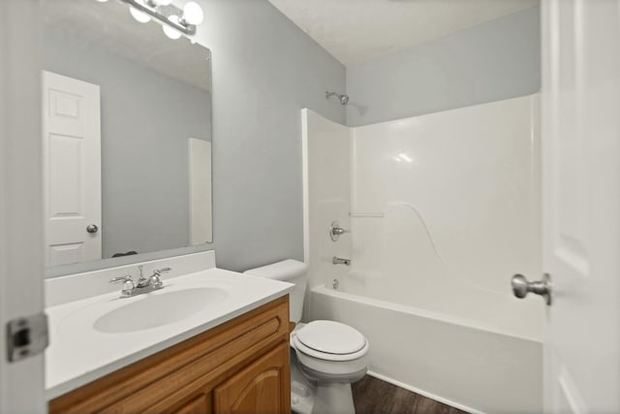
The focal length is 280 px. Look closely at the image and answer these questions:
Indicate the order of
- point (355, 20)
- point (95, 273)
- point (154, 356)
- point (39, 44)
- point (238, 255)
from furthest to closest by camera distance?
1. point (355, 20)
2. point (238, 255)
3. point (95, 273)
4. point (154, 356)
5. point (39, 44)

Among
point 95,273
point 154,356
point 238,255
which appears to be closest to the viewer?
point 154,356

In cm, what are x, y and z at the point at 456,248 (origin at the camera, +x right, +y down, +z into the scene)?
(113, 32, 215)

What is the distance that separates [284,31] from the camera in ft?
6.25

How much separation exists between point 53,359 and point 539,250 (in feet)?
8.05

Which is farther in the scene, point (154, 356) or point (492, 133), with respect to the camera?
point (492, 133)

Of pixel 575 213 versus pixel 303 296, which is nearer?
pixel 575 213

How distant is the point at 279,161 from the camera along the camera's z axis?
186 centimetres

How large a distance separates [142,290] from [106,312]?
6.5 inches

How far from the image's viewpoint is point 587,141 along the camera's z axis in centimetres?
43

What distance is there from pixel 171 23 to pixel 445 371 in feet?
7.35

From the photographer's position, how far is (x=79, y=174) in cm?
99

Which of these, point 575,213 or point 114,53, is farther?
point 114,53

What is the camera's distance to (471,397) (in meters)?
1.48

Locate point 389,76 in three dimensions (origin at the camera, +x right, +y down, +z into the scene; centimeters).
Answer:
(71, -117, 248)

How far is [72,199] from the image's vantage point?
0.97 metres

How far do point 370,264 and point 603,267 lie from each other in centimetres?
214

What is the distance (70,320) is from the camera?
81 cm

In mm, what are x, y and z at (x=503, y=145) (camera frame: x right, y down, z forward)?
(1376, -434, 1981)

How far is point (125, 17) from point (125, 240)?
90 centimetres

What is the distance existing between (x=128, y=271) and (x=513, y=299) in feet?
7.49

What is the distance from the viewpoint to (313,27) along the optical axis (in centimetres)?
204

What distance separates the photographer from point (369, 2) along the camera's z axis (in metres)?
1.80
